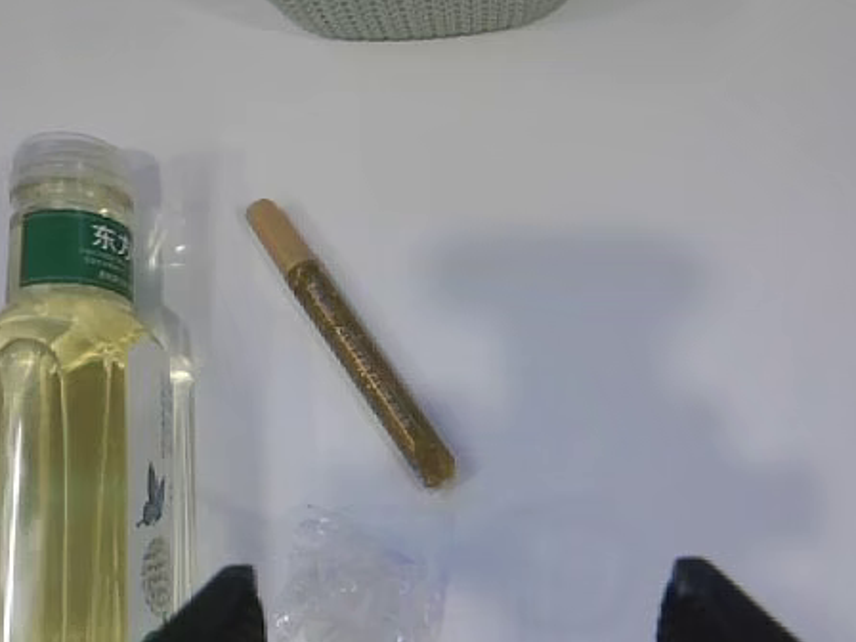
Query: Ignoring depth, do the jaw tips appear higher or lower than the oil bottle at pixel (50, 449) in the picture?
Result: The jaw tips are lower in the picture.
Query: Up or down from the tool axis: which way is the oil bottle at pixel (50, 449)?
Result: In the gripper's frame, pointing straight at the oil bottle at pixel (50, 449) requires the gripper to move down.
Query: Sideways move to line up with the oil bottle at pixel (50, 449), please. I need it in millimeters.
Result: Close to 120 mm to the left.
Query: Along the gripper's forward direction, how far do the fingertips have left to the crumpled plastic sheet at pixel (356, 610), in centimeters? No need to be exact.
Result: 16 cm from the fingertips.
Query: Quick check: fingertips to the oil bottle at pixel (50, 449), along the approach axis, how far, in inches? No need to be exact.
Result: Estimated 6 in.
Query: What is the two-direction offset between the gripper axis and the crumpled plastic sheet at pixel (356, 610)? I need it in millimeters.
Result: Move 31 mm to the left and 127 mm down.
